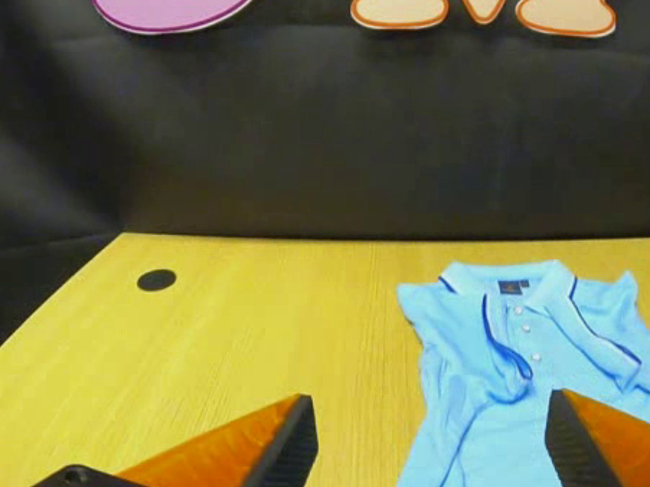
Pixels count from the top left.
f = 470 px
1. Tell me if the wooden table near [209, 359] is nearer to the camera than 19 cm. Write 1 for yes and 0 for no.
0
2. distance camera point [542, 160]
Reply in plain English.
Looks like 53.6 cm.
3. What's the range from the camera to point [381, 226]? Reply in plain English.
Close to 62.1 cm.
